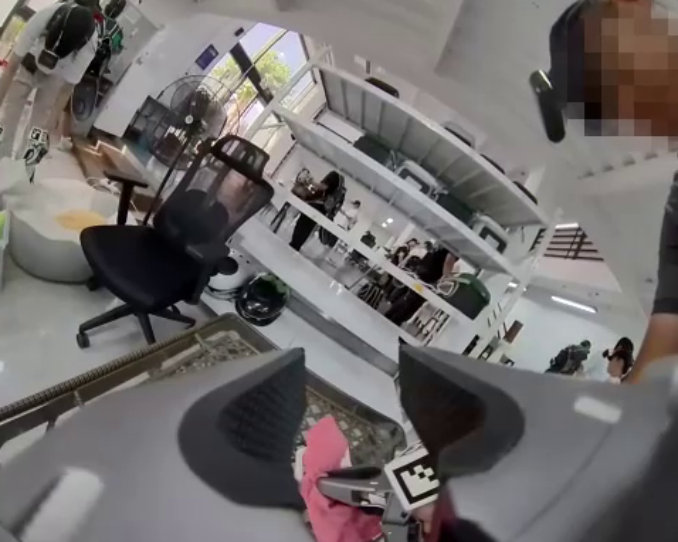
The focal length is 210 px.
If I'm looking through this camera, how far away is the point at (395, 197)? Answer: Somewhere near 146.3 centimetres.
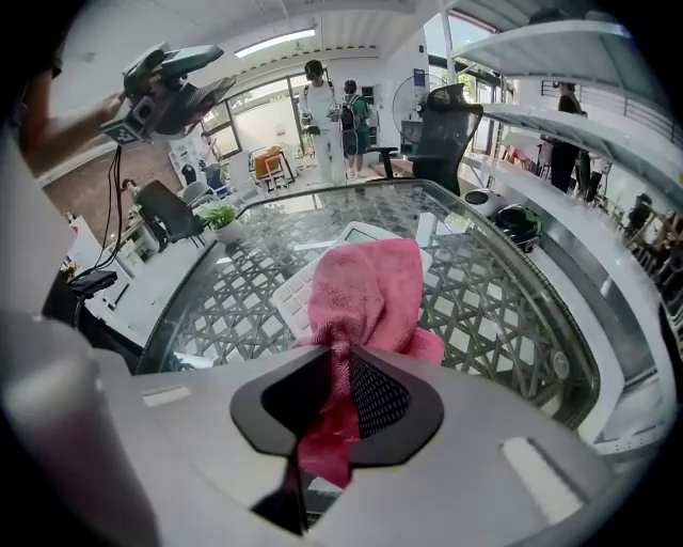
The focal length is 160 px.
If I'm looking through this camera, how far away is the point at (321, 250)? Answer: Somewhere near 27.5 centimetres.
